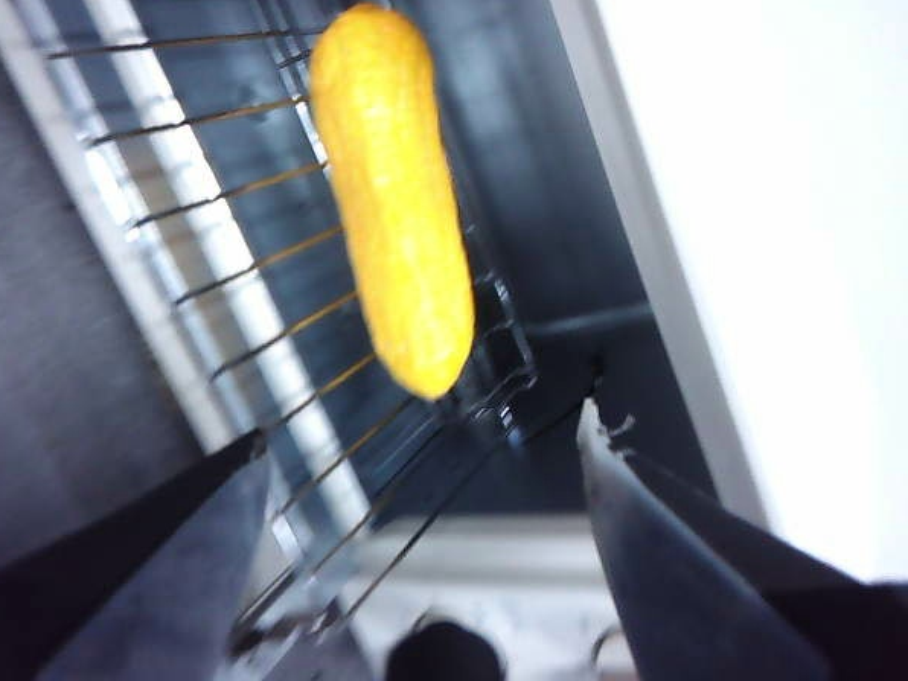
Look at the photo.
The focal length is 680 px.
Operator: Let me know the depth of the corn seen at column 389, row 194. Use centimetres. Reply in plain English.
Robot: The camera depth at the corn seen at column 389, row 194 is 22.2 cm.
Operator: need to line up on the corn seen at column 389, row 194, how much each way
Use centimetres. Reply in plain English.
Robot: Relative to where the gripper currently aims, the corn seen at column 389, row 194 lies 1.5 cm to the left and 2.8 cm up.
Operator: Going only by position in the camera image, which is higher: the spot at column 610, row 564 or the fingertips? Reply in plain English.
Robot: The fingertips are higher in the camera image.
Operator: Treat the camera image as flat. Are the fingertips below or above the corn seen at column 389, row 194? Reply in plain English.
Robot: The fingertips appear below the corn seen at column 389, row 194 in the camera image.
